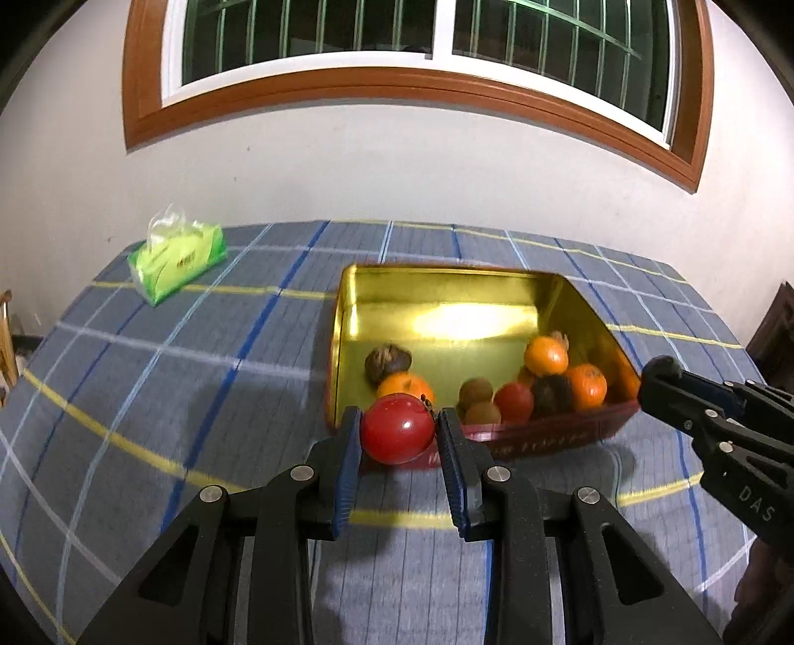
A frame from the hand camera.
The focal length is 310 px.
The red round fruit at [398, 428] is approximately 2.8 cm in width.
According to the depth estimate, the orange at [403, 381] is 19.8 cm from the camera.
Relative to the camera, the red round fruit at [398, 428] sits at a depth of 10.3 cm.
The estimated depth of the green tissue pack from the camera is 30.4 cm.
